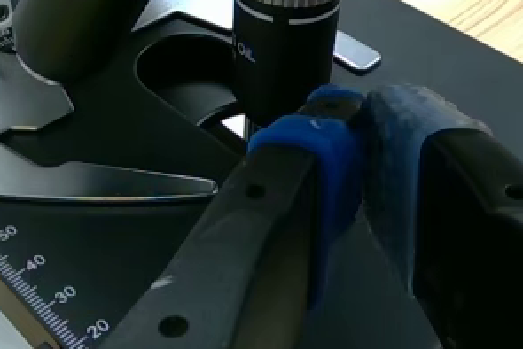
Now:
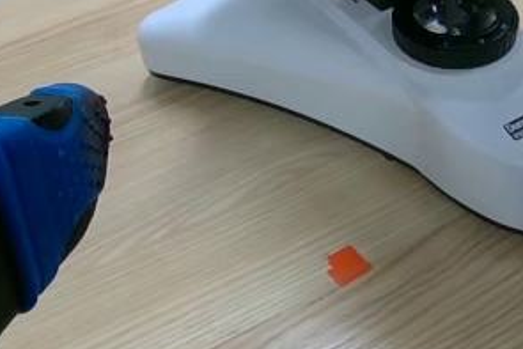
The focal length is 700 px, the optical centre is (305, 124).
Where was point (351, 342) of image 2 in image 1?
out of view
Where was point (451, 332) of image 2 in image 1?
out of view
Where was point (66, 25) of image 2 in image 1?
out of view
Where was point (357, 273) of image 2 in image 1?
out of view
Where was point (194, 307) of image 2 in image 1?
out of view
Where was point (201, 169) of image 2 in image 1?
out of view
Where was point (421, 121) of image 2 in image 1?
out of view
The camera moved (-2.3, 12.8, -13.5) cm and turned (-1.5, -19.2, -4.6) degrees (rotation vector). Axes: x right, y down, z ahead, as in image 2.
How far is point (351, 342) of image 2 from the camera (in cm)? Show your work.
Match in image 1: out of view, so can't triangulate
Depth ≈ 32.5 cm
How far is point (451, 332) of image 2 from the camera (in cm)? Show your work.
Match in image 1: out of view, so can't triangulate
Depth ≈ 32.5 cm
